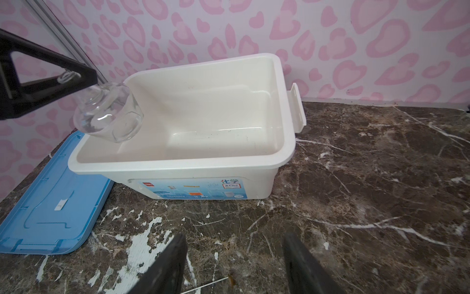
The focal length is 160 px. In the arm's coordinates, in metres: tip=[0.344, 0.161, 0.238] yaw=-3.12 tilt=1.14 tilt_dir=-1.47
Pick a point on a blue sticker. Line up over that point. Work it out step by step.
Blue sticker: at (219, 188)
Where the gripper would land: (257, 269)
Gap right in the picture ≈ -0.049 m
Gap up in the picture ≈ 0.104 m
Picture right, in the arm's axes = (cos(yaw), sin(yaw)) = (cos(-3.12), sin(-3.12)) = (-1.000, -0.022)
Picture up, in the arm's axes = (-sin(yaw), cos(yaw)) = (0.022, -1.000)
Move = gap right * picture right + gap up * picture up = -0.049 * (-1.000, -0.022) + 0.104 * (0.022, -1.000) = (0.051, -0.103) m
Target = tip + move = (0.344, 0.161) + (0.051, -0.103) = (0.395, 0.058) m
Length of the move = sqrt(0.051^2 + (-0.103)^2) = 0.115 m
Already lined up (within 0.02 m)? 0.115 >= 0.02, so no
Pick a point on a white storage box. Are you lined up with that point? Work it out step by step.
White storage box: at (213, 143)
Where the gripper would land: (257, 269)
Gap right in the picture ≈ -0.089 m
Gap up in the picture ≈ 0.259 m
Picture right, in the arm's axes = (cos(yaw), sin(yaw)) = (cos(-3.12), sin(-3.12)) = (-1.000, -0.022)
Picture up, in the arm's axes = (-sin(yaw), cos(yaw)) = (0.022, -1.000)
Move = gap right * picture right + gap up * picture up = -0.089 * (-1.000, -0.022) + 0.259 * (0.022, -1.000) = (0.095, -0.257) m
Target = tip + move = (0.344, 0.161) + (0.095, -0.257) = (0.439, -0.096) m
Length of the move = sqrt(0.095^2 + (-0.257)^2) = 0.274 m
Lined up (within 0.02 m)? 0.274 >= 0.02, so no
